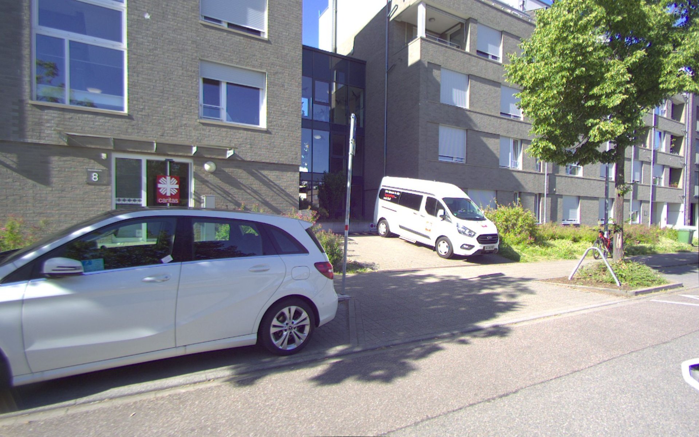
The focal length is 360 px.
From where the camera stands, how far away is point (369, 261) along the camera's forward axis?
33.0ft

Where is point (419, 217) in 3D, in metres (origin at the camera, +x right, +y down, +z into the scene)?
(2.36, -0.12, 12.53)

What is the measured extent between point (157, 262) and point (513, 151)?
2246 centimetres

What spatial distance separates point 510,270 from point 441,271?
209cm

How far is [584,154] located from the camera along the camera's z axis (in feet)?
32.2

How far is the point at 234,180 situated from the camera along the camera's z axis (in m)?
11.4

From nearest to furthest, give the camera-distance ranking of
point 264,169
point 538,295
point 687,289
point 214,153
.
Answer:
1. point 538,295
2. point 687,289
3. point 214,153
4. point 264,169

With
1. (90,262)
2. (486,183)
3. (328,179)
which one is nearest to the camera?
(90,262)

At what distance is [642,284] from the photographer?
8.44 meters

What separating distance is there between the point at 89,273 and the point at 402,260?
8.36 meters

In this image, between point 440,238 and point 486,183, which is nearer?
point 440,238

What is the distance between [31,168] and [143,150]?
99.2 inches

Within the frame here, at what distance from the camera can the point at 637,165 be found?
29567mm

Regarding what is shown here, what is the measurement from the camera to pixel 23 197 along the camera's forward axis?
8927 mm

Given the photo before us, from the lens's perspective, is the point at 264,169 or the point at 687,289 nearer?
the point at 687,289

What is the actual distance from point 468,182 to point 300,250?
1713 centimetres

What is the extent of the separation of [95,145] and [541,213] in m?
23.2

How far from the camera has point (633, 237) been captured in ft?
61.2

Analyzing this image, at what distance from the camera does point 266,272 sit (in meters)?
3.79

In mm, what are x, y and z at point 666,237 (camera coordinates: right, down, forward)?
(18888, 981, 21538)

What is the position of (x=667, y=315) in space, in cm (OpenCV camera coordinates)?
(528, 152, 599)

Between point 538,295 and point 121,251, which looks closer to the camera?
point 121,251

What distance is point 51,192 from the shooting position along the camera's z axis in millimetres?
9213
